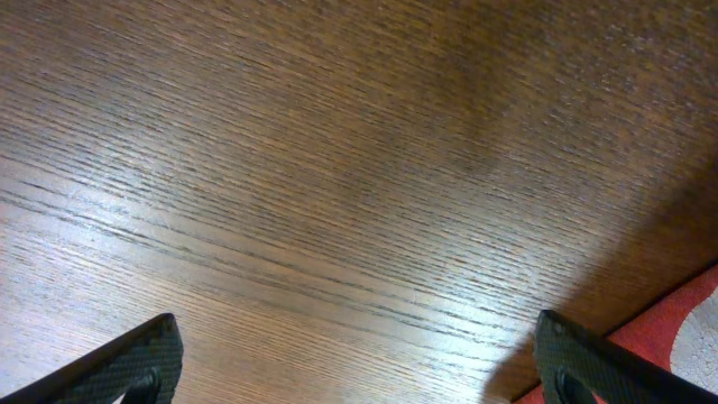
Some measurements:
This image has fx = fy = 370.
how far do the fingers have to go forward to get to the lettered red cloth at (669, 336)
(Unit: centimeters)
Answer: approx. 1.9 cm
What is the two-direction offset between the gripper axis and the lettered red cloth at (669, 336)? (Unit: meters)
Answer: right by 0.106 m / down by 0.022 m
